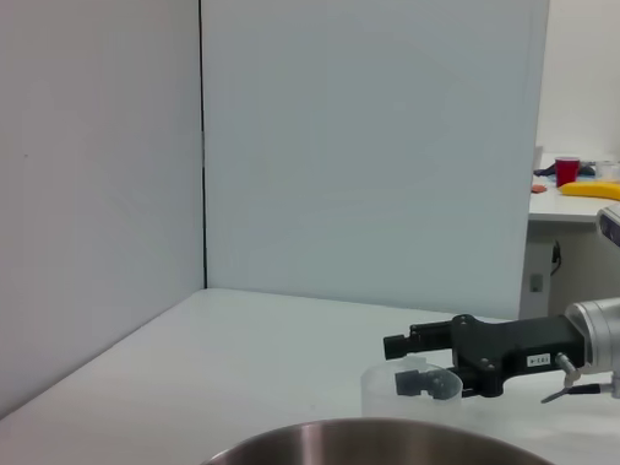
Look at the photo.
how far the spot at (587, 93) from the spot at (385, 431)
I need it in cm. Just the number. 226.6
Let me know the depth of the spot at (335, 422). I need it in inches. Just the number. 16.4
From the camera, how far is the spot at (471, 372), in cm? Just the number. 55.2
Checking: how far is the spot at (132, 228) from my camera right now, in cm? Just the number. 78.2
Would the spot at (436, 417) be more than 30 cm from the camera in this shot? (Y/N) Y
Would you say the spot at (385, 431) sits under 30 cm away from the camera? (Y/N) N
